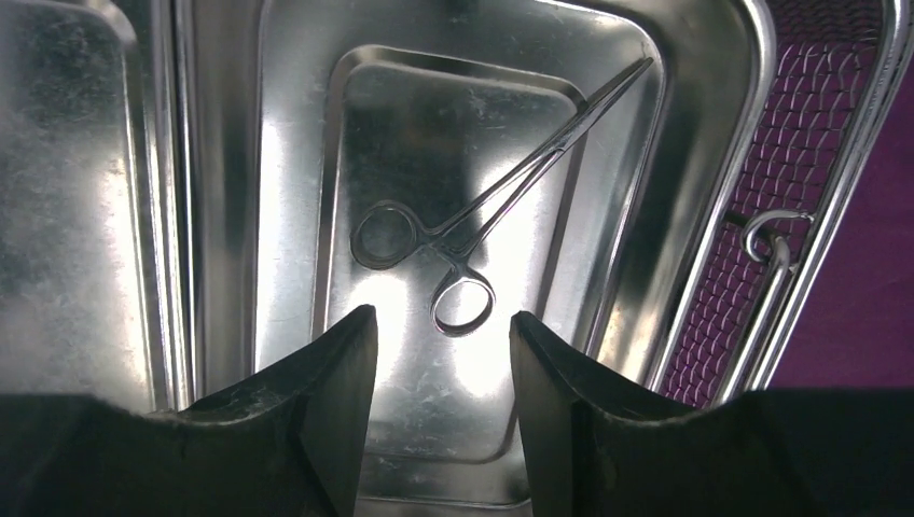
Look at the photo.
The distance separating the purple cloth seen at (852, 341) from the fingertips is 21.4 cm.
To center on the shiny two-compartment rectangular steel tray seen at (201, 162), the arm must translate left.
The along-axis distance from the fingertips to the shiny two-compartment rectangular steel tray works out to 5.2 cm.
